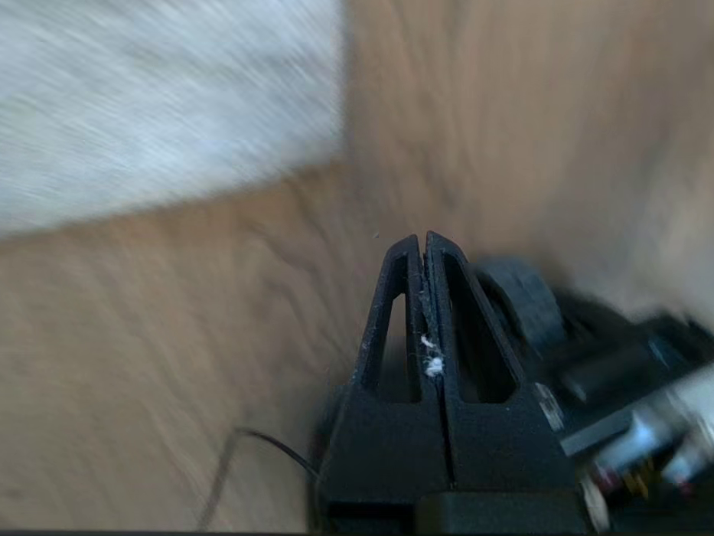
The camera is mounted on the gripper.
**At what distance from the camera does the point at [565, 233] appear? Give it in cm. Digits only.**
64.2

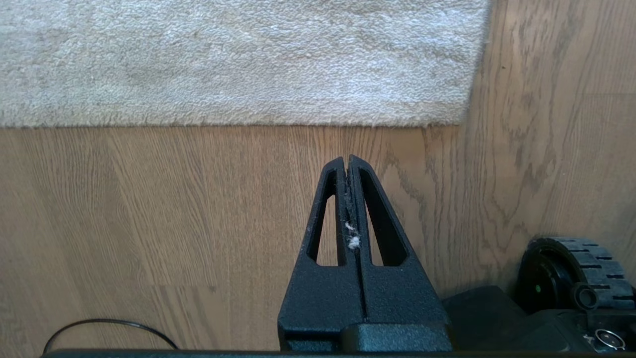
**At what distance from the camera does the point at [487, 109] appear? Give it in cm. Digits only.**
42.2

